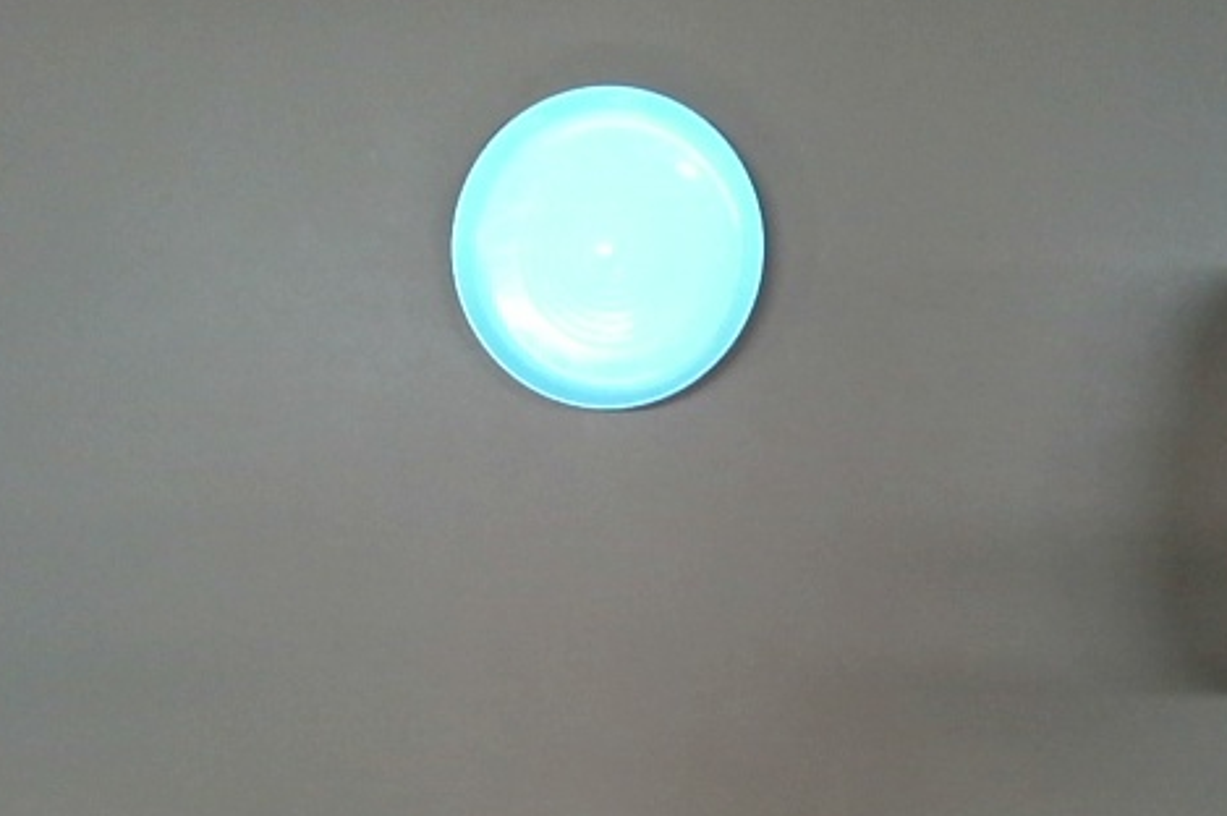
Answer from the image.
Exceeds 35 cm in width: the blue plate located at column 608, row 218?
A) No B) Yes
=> A
